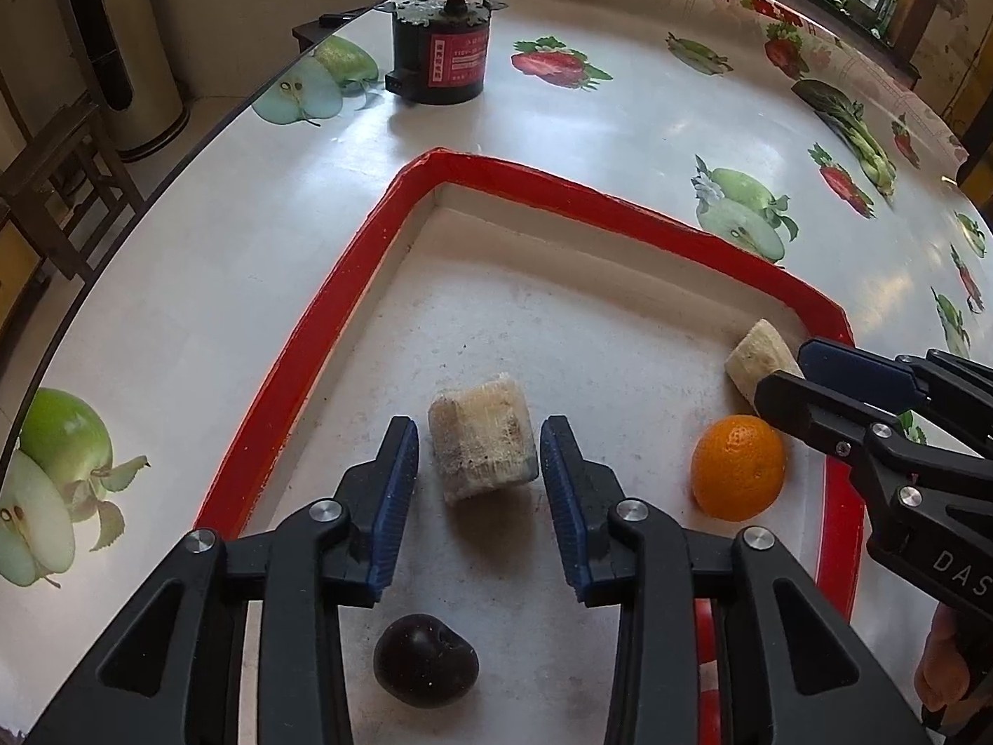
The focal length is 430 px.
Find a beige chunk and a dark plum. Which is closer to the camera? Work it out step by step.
Beige chunk: at (482, 434), depth ≈ 10.6 cm
Dark plum: at (423, 662), depth ≈ 8.1 cm
Depths: 8.1 < 10.6
Closer to the camera: dark plum
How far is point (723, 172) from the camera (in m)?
0.23
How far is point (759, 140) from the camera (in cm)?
26.4
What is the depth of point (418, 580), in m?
0.11
